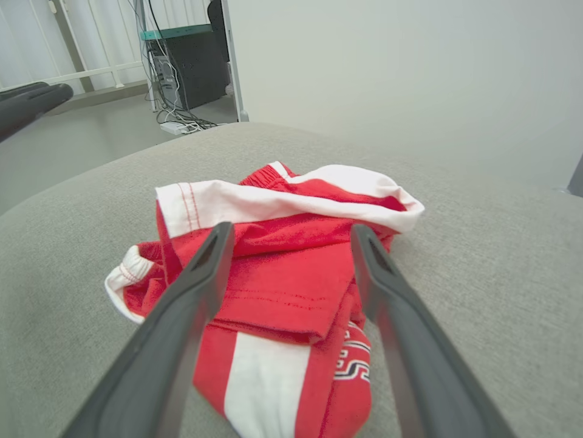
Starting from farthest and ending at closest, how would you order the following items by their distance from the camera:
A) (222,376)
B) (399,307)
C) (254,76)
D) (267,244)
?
(254,76) → (267,244) → (222,376) → (399,307)

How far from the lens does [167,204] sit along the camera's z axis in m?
0.153

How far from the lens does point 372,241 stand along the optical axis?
0.318 feet

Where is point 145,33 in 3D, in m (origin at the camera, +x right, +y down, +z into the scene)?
(-0.831, -1.052, 1.652)

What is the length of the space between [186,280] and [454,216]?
0.265 metres

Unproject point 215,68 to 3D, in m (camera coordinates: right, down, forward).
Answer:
(-0.546, -1.084, 2.116)

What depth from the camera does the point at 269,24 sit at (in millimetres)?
848

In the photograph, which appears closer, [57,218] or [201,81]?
[57,218]

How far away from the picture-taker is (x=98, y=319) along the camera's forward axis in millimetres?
224

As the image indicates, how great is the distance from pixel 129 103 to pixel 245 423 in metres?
2.878

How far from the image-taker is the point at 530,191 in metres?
0.320

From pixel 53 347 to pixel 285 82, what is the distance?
34.54 inches

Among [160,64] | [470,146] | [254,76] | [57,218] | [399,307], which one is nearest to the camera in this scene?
[399,307]

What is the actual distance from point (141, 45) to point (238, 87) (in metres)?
1.141

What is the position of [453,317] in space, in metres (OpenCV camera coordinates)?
(0.103, 0.063, 0.186)

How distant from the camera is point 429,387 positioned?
0.057 metres

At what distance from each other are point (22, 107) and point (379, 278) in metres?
0.219

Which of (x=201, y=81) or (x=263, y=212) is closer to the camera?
(x=263, y=212)

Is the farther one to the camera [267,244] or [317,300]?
[267,244]

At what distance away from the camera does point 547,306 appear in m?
0.186

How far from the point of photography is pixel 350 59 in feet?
2.367

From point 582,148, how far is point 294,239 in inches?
23.99

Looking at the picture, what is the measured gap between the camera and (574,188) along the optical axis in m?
0.523
